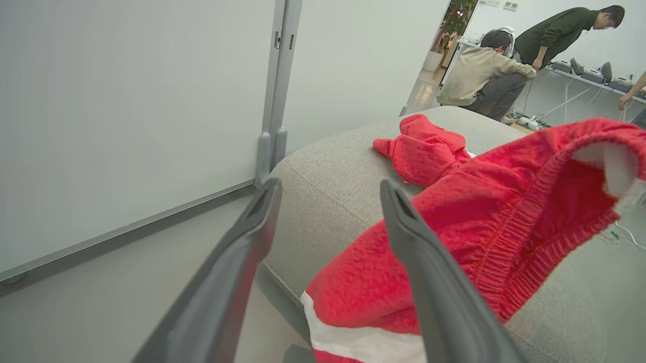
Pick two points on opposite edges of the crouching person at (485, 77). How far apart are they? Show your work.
Real size ≈ 54.1 cm
Endpoints: (458, 56), (514, 100)
Size in pixels = √((514 - 458)² + (100 - 56)²) = 71 px
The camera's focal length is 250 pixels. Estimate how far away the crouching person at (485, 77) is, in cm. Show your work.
Depth = focal length · real size / size in pixels = 250 · 54.1 / 71 = 190.5 cm
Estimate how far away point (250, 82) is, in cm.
58.7
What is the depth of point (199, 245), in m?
0.612
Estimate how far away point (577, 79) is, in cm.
239.7
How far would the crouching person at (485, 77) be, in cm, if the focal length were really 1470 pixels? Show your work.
Depth = focal length · real size / size in pixels = 1470 · 54.1 / 71 = 1120.1 cm
